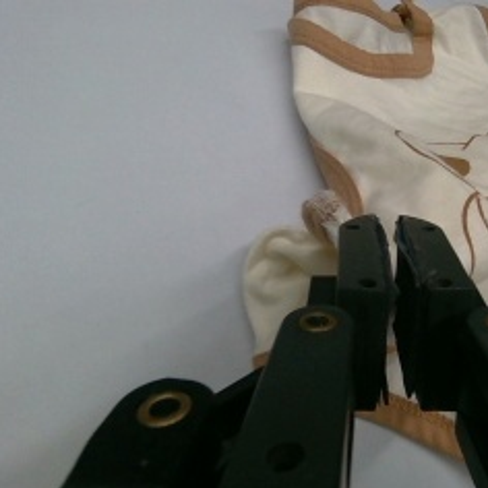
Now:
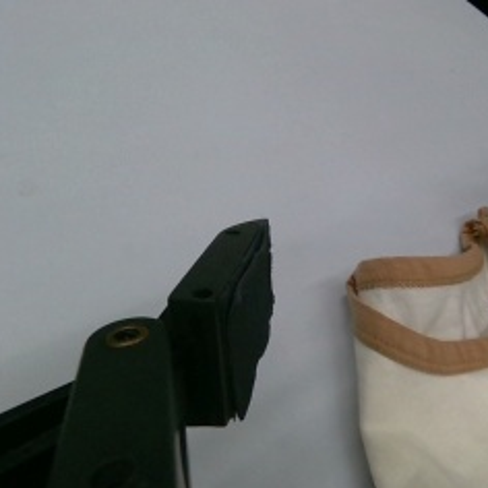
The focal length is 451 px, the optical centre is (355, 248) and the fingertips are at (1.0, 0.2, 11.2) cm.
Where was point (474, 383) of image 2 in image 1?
[387, 88]
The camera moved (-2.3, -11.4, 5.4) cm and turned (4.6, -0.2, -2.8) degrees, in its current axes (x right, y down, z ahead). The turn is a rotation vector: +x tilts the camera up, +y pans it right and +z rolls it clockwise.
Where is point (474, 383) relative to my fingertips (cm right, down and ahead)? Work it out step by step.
Same point in image 1: (387, 88)
Lens distortion: small
Corrected for the turn = (387, 88) rotated by (-4.6, 0.2, 2.8) degrees = (394, 129)
Disparity in y = 129 - 383 = -254 px
Pixels from centre = 129 - 248 = -119 px
Depth = (focal length · move down - pixels from centre · move ahead) / disparity = (451 · (-11.4) - (-119) · 5.4) / (-254) = (-5141.4 - (-642.6)) / (-254) = -4498.8 / (-254) = 17.7 cm
Right of the camera = (x - centre x) · depth / focal length = (474 - 355) · 17.7 / 451 = 4.7 cm
Down from the camera = (y - centre y) · depth / focal length = (383 - 248) · 17.7 / 451 = 5.3 cm
Offset = (right, down, depth) - fingertips = (4.7, 5.3, 17.7) - (1.0, 0.2, 11.2) = (3.7, 5.1, 6.5) cm
Between the fingers? no
